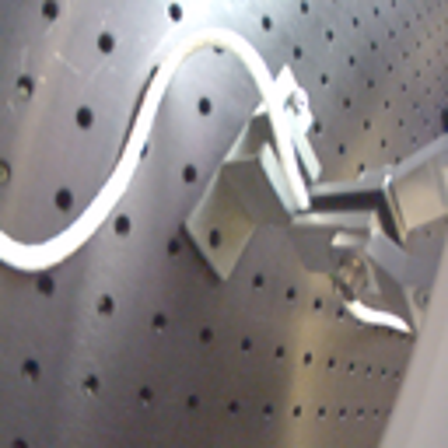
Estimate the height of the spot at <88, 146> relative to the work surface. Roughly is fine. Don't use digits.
zero centimetres
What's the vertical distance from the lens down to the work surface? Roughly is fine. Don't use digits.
fourteen centimetres
